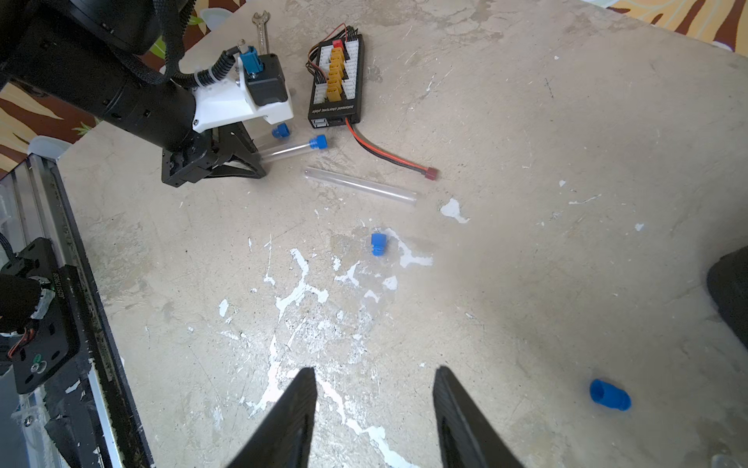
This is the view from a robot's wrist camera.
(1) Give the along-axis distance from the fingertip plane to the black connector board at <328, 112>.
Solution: 12.1 inches
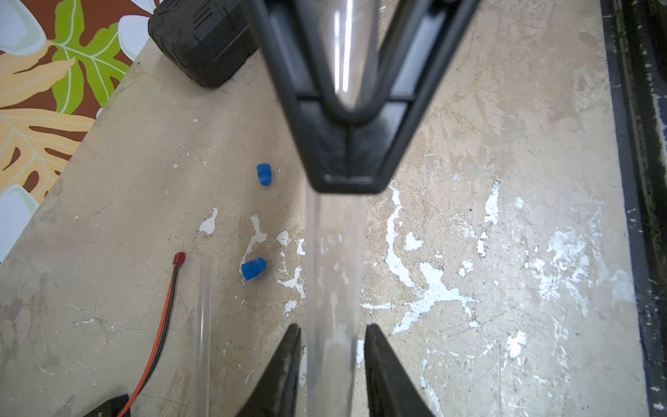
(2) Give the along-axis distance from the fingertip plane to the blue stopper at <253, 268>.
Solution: 4.6 inches
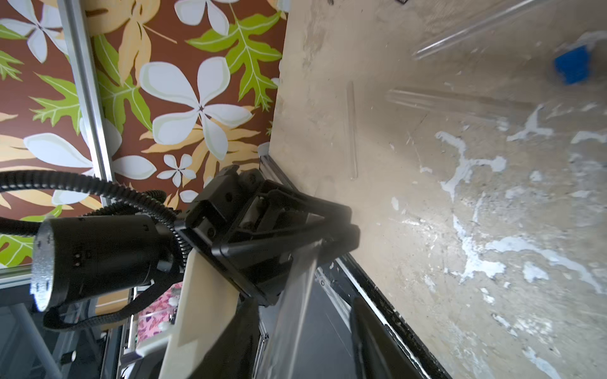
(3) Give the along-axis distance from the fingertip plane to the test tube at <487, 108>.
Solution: 6.0 inches
